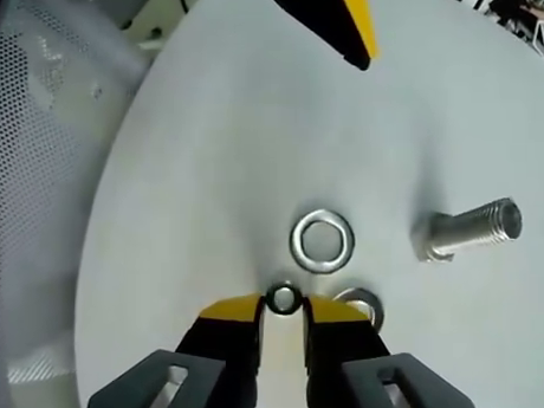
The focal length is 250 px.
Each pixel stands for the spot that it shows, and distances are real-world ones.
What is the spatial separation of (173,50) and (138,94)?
0.169 ft

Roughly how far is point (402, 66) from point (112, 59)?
238 millimetres

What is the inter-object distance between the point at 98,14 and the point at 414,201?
0.268 metres

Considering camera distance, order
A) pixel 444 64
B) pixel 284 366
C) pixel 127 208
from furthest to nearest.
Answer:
pixel 444 64
pixel 127 208
pixel 284 366

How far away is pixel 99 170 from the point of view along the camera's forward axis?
154 millimetres

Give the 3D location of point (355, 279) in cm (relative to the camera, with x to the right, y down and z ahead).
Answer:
(4.6, 4.2, 12.8)

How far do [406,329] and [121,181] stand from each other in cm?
20.3

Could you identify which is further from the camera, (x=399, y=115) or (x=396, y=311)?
(x=399, y=115)

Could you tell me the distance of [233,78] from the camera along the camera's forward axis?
16.3 centimetres

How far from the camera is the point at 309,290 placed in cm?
12.8

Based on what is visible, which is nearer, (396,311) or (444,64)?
(396,311)

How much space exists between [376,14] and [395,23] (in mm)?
21

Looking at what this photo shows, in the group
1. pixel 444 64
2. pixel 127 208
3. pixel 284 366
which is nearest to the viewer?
pixel 284 366

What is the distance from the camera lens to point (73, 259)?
13.9 cm

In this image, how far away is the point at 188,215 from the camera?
14.0 cm

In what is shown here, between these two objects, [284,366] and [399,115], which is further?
[399,115]

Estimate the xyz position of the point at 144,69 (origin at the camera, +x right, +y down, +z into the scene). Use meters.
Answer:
(-0.109, -0.113, 0.171)

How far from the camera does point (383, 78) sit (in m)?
0.160

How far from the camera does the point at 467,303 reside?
11.9 cm

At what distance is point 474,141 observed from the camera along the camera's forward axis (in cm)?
14.6

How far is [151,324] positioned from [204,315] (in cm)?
6.6

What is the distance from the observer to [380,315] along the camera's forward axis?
0.121 m

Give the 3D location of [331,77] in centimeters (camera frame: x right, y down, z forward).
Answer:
(4.3, -9.1, 16.1)
